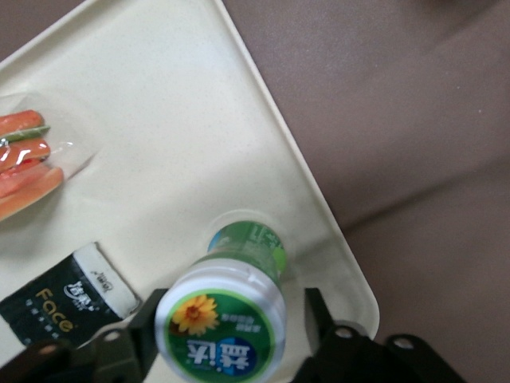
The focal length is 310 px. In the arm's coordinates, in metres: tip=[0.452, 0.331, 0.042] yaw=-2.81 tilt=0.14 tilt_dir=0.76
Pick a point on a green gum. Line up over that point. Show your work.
Green gum: at (227, 306)
Spot straight below the gripper: (239, 297)
Error right in the image ≈ 0.002 m
Error up in the image ≈ 0.014 m, after correcting for the viewing angle (in raw pixels, the point is below the landing spot)
Image right, in the arm's axes = (cos(yaw), sin(yaw)) = (cos(-2.81), sin(-2.81)) = (-0.946, -0.326)
Image up, in the arm's axes = (-sin(yaw), cos(yaw)) = (0.326, -0.946)
Move = error right × image right + error up × image up = 0.002 × (-0.946, -0.326) + 0.014 × (0.326, -0.946) = (0.003, -0.014) m
Goal = tip + move = (0.452, 0.331) + (0.003, -0.014) = (0.455, 0.317) m
Length of the move = √(0.003² + (-0.014)²) = 0.014 m
Lined up to begin with (within 0.02 m)? 0.014 < 0.02, so yes
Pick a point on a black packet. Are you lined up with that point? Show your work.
Black packet: at (68, 299)
Spot straight below the gripper: (239, 297)
Error right in the image ≈ -0.114 m
Error up in the image ≈ -0.019 m
Image right, in the arm's axes = (cos(yaw), sin(yaw)) = (cos(-2.81), sin(-2.81)) = (-0.946, -0.326)
Image up, in the arm's axes = (-sin(yaw), cos(yaw)) = (0.326, -0.946)
Move = error right × image right + error up × image up = -0.114 × (-0.946, -0.326) + (-0.019) × (0.326, -0.946) = (0.102, 0.055) m
Goal = tip + move = (0.452, 0.331) + (0.102, 0.055) = (0.554, 0.386) m
Length of the move = √(0.102² + 0.055²) = 0.116 m
Lined up (within 0.02 m)? 0.116 ≥ 0.02, so no
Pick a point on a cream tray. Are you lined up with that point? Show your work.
Cream tray: at (160, 120)
Spot straight below the gripper: (239, 297)
Error right in the image ≈ -0.057 m
Error up in the image ≈ 0.090 m
Image right, in the arm's axes = (cos(yaw), sin(yaw)) = (cos(-2.81), sin(-2.81)) = (-0.946, -0.326)
Image up, in the arm's axes = (-sin(yaw), cos(yaw)) = (0.326, -0.946)
Move = error right × image right + error up × image up = -0.057 × (-0.946, -0.326) + 0.090 × (0.326, -0.946) = (0.083, -0.067) m
Goal = tip + move = (0.452, 0.331) + (0.083, -0.067) = (0.535, 0.264) m
Length of the move = √(0.083² + (-0.067)²) = 0.107 m
Lined up (within 0.02 m)? 0.107 ≥ 0.02, so no
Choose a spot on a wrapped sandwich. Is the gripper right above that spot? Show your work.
Wrapped sandwich: at (24, 163)
Spot straight below the gripper: (239, 297)
Error right in the image ≈ -0.137 m
Error up in the image ≈ 0.066 m
Image right, in the arm's axes = (cos(yaw), sin(yaw)) = (cos(-2.81), sin(-2.81)) = (-0.946, -0.326)
Image up, in the arm's axes = (-sin(yaw), cos(yaw)) = (0.326, -0.946)
Move = error right × image right + error up × image up = -0.137 × (-0.946, -0.326) + 0.066 × (0.326, -0.946) = (0.151, -0.018) m
Goal = tip + move = (0.452, 0.331) + (0.151, -0.018) = (0.603, 0.313) m
Length of the move = √(0.151² + (-0.018)²) = 0.152 m
Lined up (within 0.02 m)? 0.152 ≥ 0.02, so no
